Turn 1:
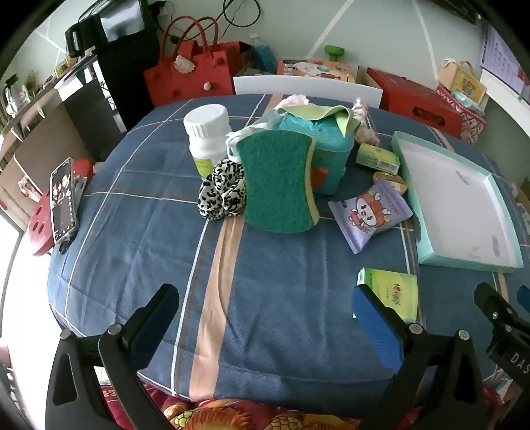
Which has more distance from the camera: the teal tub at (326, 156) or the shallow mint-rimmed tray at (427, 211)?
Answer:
the shallow mint-rimmed tray
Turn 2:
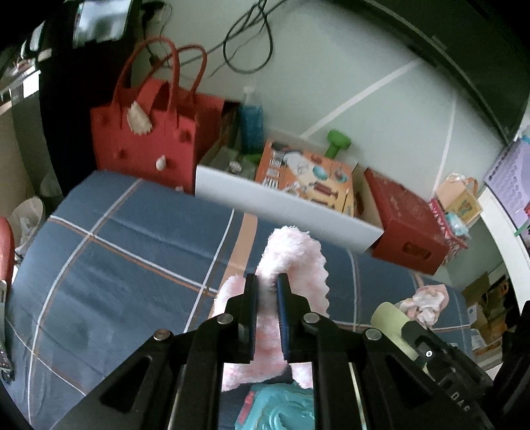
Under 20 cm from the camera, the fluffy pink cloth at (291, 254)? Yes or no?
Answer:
yes
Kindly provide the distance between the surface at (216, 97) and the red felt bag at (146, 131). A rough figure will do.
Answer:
about 17 cm
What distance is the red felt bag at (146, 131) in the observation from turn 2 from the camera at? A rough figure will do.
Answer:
about 32 cm
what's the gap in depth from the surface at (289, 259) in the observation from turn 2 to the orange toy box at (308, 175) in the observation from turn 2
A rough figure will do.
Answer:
about 33 cm
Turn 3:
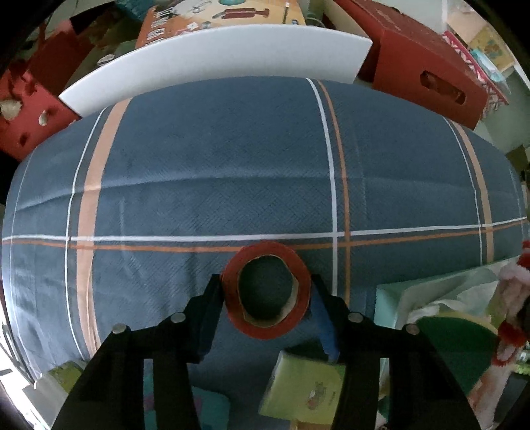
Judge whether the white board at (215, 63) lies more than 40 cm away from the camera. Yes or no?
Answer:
no
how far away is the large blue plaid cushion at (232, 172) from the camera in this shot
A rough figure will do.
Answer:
about 14 cm
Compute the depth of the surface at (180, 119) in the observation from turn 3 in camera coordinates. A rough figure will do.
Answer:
about 15 cm
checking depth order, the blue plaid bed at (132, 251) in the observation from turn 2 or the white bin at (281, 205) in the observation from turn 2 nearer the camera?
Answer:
the blue plaid bed
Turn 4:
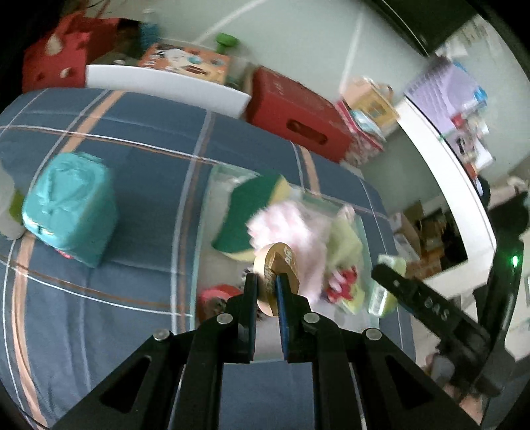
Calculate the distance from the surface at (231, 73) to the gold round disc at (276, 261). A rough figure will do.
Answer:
about 69 cm
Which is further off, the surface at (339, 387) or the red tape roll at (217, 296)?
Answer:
the red tape roll at (217, 296)
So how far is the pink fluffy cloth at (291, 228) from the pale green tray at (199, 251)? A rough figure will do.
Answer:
about 10 cm
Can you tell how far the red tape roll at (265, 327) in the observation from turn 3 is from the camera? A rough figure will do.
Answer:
about 11 cm
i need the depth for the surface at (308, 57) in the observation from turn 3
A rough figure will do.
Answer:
about 16 cm
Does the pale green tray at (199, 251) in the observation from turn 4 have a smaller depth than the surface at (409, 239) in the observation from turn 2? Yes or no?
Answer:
yes
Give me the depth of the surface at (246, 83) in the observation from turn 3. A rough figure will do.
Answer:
about 16 cm
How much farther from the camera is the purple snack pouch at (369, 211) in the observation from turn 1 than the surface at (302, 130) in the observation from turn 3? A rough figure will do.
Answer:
7 cm
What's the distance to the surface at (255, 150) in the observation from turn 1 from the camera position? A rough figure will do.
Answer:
about 19 cm
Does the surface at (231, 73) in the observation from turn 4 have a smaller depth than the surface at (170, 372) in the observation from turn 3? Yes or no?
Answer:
no
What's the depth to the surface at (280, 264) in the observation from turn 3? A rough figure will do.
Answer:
about 13 cm
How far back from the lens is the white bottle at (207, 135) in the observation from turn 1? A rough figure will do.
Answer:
about 22 cm
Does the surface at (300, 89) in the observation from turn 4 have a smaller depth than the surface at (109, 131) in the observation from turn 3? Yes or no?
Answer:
no
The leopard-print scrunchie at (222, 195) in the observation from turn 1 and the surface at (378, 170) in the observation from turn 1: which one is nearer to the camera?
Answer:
the leopard-print scrunchie at (222, 195) in the observation from turn 1
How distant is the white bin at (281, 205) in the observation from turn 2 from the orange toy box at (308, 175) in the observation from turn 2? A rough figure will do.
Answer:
about 13 cm
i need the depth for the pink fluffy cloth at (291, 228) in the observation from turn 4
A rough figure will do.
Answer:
about 17 cm
